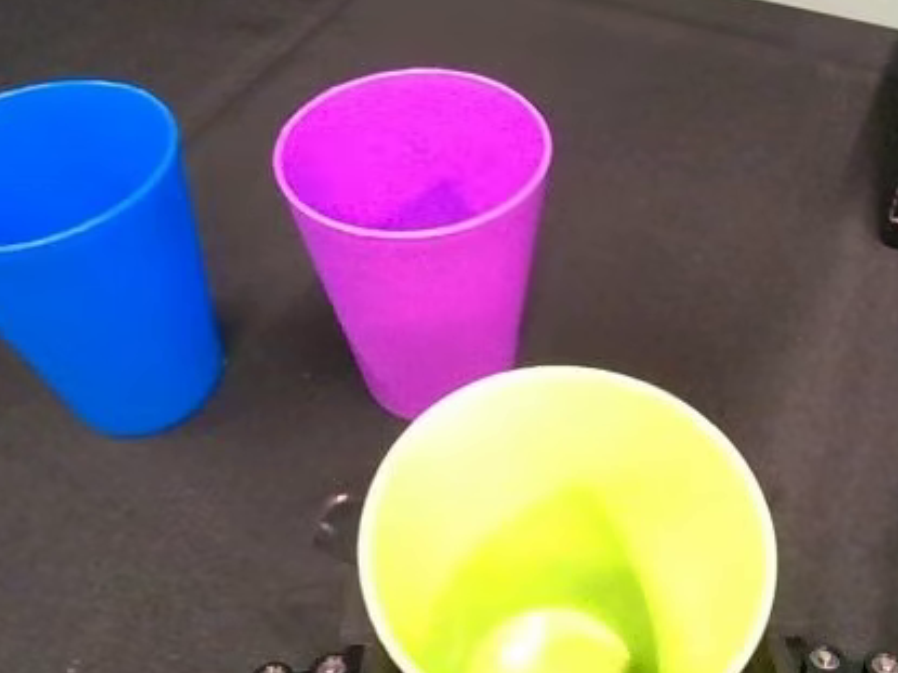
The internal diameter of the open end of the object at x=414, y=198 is 6.0 cm.
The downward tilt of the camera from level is 49°.
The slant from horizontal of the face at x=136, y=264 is 83°.
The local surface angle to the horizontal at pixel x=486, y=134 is 81°.
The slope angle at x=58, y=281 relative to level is 84°.
